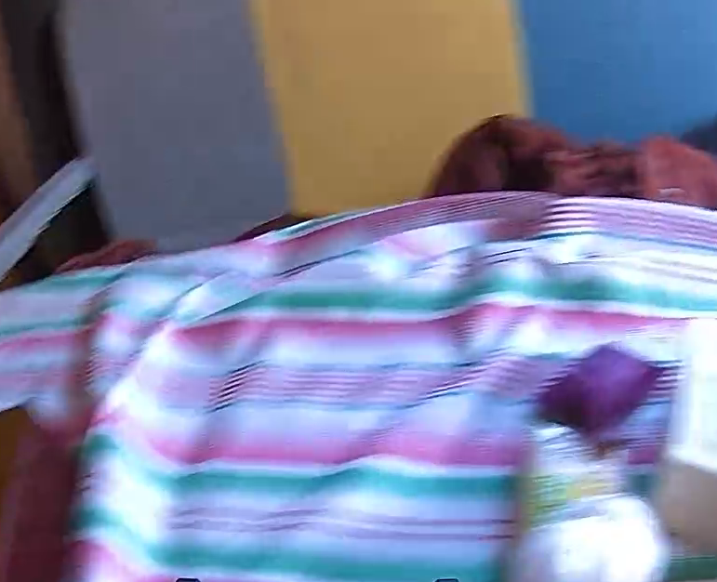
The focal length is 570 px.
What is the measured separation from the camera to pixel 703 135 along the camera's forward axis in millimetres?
755

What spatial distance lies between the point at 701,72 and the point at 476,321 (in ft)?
2.308

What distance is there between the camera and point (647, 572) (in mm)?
156

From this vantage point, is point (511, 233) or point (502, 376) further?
point (511, 233)

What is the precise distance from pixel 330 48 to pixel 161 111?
11.94 inches

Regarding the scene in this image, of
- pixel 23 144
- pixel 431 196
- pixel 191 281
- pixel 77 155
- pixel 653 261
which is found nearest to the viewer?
pixel 653 261

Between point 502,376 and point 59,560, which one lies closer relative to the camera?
point 59,560

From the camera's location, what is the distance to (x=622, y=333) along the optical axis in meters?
0.317

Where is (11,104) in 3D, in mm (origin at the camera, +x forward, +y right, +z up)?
(1193, -830, 523)

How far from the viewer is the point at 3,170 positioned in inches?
51.08

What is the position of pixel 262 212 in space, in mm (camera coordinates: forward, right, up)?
(953, -158, 136)

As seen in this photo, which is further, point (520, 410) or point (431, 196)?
point (431, 196)

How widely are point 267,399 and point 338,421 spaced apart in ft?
0.155

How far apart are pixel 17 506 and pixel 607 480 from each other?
261 millimetres

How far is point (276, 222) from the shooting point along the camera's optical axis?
0.601 m

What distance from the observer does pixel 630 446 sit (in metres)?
0.254

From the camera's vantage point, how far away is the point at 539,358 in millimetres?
309

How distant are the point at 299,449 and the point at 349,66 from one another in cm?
68.7

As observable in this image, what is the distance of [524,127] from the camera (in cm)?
58.6

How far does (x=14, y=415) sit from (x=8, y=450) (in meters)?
0.035

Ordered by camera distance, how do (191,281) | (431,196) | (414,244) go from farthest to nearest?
(431,196) > (191,281) > (414,244)

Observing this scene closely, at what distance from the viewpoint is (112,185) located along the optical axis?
3.211 feet

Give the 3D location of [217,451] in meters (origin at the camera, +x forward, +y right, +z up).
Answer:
(0.293, -0.077, -0.085)
